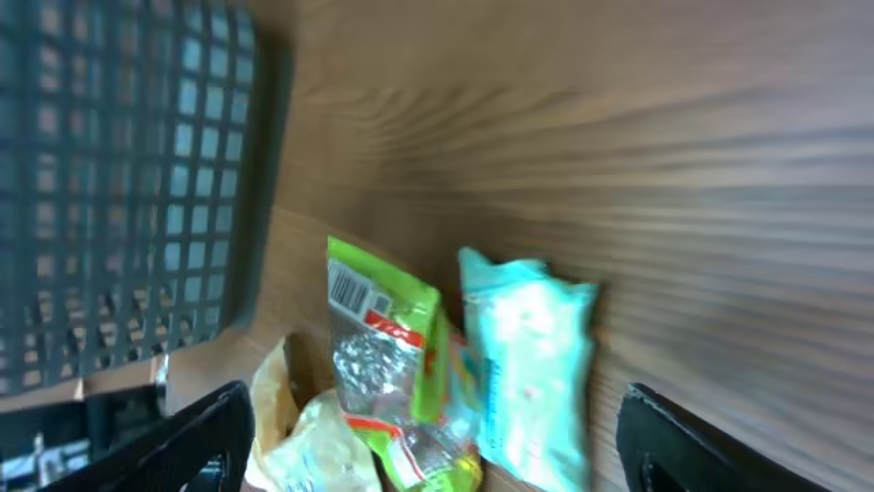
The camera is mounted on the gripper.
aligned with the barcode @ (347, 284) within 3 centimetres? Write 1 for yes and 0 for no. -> 0
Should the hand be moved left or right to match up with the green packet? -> left
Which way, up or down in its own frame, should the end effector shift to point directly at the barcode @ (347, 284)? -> down
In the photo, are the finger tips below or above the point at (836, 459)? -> above
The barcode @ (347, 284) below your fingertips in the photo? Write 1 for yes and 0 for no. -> 0
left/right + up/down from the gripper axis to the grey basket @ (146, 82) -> 22.6 centimetres to the left, then 4.3 centimetres up
